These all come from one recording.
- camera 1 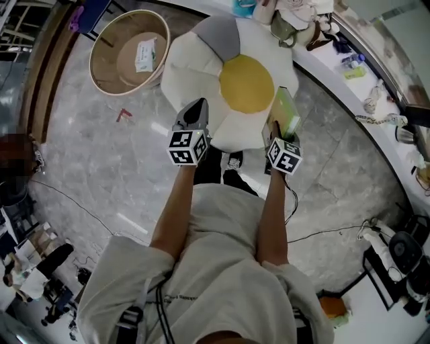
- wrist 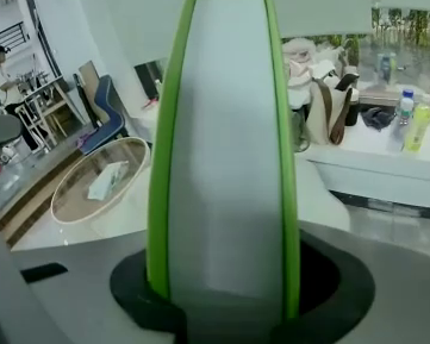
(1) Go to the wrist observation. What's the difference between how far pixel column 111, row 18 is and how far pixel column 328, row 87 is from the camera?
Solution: Close to 23.5 in.
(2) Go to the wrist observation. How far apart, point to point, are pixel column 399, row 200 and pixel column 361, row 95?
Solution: Just about 21.8 in.
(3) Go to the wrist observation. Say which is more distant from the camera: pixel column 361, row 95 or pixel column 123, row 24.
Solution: The more distant is pixel column 123, row 24.
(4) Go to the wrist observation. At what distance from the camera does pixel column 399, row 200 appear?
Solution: Somewhere near 23.1 in.
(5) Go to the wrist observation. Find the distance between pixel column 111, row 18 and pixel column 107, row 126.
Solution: 36.5 in or so.
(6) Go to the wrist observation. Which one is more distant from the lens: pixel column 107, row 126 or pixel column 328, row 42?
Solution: The more distant is pixel column 107, row 126.
